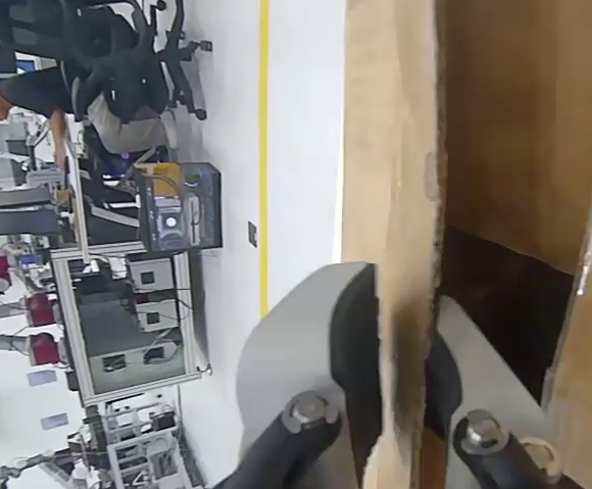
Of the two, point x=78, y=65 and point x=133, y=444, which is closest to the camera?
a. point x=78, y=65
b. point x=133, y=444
a.
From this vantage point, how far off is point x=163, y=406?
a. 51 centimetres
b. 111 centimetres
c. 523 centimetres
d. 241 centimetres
c.
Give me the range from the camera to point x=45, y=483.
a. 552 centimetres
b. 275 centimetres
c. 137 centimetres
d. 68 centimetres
a.
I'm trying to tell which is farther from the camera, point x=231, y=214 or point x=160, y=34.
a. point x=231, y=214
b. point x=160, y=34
b.
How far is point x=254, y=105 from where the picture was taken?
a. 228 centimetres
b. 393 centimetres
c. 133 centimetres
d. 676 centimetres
a.
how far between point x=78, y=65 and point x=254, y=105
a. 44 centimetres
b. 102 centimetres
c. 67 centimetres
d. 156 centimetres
b.
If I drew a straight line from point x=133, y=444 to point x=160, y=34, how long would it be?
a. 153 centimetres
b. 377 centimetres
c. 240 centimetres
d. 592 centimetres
b.
